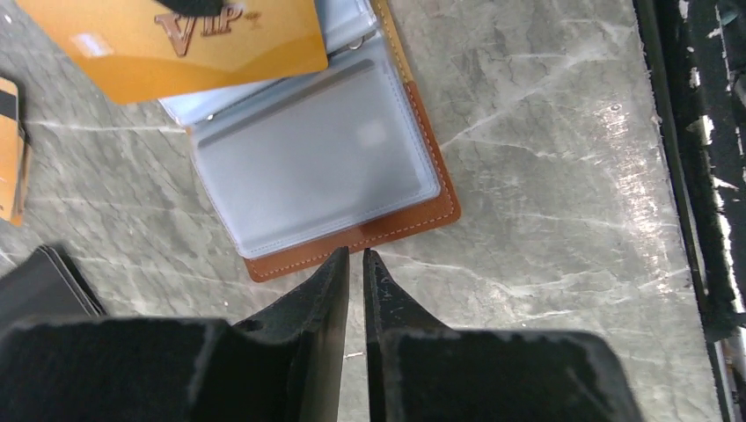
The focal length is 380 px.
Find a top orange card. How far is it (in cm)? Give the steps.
Location: (151, 53)
Edge pixels: (64, 51), (325, 51)
Apparent size = 325 - 64 = 261 px
Real size ≈ 8.8 cm
Depth = focal length * real size / apparent size = 380 * 8.8 / 261 = 12.8 cm
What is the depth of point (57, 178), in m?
0.203
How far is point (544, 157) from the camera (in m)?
0.144
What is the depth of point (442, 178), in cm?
15.1
